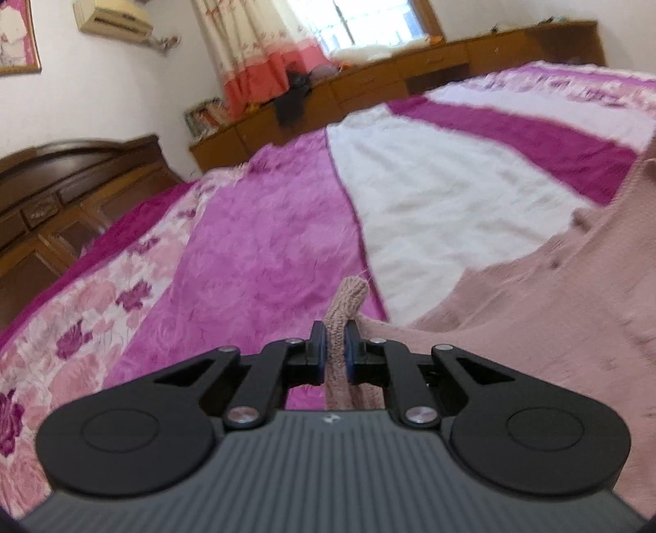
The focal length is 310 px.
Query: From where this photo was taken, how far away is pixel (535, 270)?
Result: Approx. 8.9 inches
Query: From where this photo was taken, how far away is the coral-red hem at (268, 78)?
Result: Approx. 78.2 inches
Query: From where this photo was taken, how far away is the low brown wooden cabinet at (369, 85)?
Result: Approx. 78.0 inches
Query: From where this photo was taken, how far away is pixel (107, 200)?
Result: Approx. 39.0 inches
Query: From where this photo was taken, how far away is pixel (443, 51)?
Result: Approx. 73.0 inches
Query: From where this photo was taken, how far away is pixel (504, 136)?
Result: Approx. 19.2 inches
